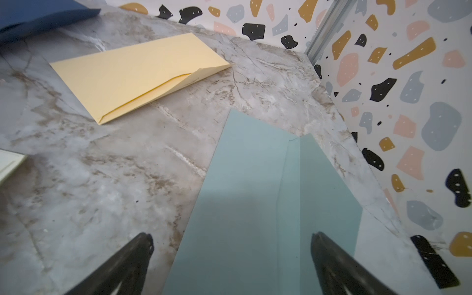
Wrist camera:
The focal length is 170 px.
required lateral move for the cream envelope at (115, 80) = left
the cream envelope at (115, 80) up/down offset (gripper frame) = 6.4cm up
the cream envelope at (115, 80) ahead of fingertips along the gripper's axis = 15.9cm
